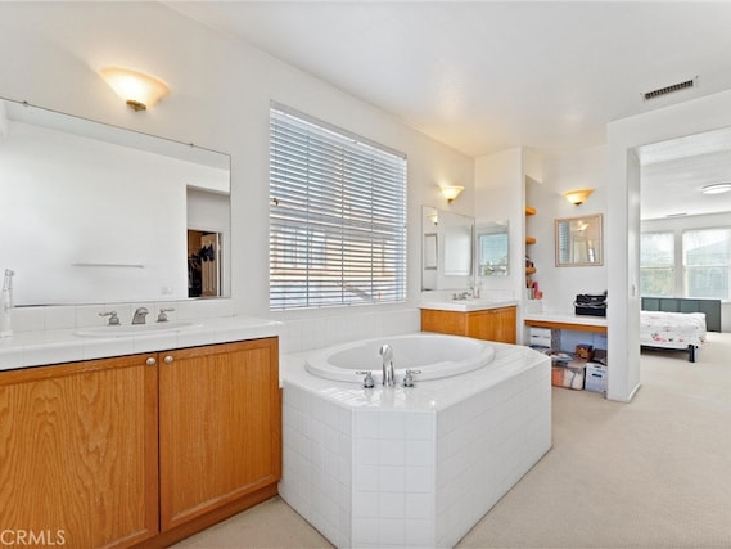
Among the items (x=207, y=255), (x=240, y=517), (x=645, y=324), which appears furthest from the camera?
(x=645, y=324)

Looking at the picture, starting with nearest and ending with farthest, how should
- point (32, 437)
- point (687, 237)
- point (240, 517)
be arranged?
point (32, 437) → point (240, 517) → point (687, 237)

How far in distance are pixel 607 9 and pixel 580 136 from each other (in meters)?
2.04

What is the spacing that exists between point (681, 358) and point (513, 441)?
4763 millimetres

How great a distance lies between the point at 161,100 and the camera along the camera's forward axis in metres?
1.96

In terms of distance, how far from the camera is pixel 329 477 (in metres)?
1.55

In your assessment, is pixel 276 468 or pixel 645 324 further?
pixel 645 324

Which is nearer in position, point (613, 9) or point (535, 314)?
point (613, 9)

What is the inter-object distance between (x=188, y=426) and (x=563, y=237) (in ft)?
14.2

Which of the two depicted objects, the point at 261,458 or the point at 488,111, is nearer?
the point at 261,458

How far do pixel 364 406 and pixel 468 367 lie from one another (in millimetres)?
801

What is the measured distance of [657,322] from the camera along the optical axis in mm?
5138

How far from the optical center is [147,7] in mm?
1904

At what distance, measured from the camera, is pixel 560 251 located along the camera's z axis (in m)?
4.25

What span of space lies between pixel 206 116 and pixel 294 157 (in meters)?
0.63

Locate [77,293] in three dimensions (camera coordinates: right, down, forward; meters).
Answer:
(-1.37, 0.09, 1.70)

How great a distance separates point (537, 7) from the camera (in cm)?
188

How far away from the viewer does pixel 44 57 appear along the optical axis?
1633 mm

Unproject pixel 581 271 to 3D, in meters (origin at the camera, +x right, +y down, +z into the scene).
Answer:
(2.56, -0.03, 4.12)

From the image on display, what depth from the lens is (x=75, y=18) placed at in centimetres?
170

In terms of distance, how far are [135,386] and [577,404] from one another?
11.1 ft

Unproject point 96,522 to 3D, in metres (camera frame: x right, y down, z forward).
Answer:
(-0.98, 0.91, 1.31)

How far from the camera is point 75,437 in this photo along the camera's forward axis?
4.16 ft
